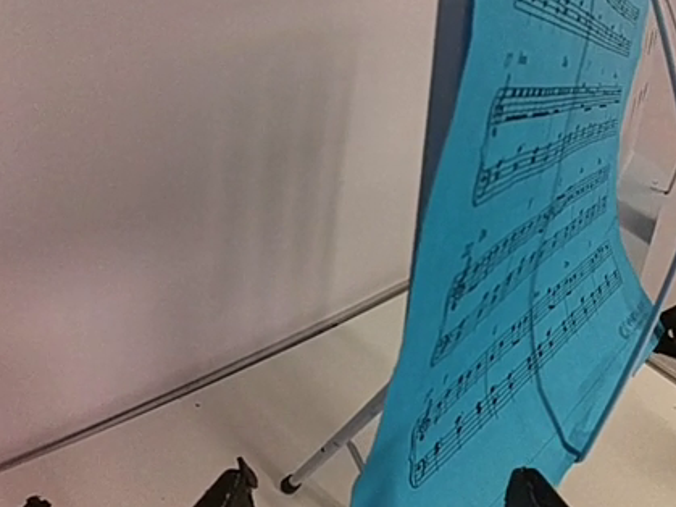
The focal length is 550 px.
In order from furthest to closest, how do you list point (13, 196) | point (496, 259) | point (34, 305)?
1. point (34, 305)
2. point (13, 196)
3. point (496, 259)

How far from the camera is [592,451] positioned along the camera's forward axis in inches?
26.41

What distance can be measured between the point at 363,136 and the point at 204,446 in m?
0.44

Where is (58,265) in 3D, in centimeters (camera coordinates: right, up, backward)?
(-27.6, -1.5, -49.7)

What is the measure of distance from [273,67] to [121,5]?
7.14 inches

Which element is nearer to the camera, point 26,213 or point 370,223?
point 26,213

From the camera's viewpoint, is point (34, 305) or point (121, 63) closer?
point (121, 63)

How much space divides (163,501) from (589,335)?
1.713ft

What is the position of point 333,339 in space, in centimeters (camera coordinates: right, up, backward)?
(-0.8, -12.9, -81.5)

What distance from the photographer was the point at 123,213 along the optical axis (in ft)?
1.71

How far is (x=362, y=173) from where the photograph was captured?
0.73 metres

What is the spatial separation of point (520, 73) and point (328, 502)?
1.947 ft

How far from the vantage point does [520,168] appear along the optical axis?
11.8 cm

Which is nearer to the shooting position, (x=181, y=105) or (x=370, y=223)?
(x=181, y=105)

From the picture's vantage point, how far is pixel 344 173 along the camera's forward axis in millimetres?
703

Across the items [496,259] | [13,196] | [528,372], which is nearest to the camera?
[496,259]

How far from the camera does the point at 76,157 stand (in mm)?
456

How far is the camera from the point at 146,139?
495mm

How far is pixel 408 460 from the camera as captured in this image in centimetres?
12.5

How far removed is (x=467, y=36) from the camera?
7.5 cm

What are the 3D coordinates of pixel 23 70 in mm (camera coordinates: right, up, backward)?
(-260, 143, -382)

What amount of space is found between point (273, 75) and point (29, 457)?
0.53 metres

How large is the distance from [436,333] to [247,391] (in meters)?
0.64
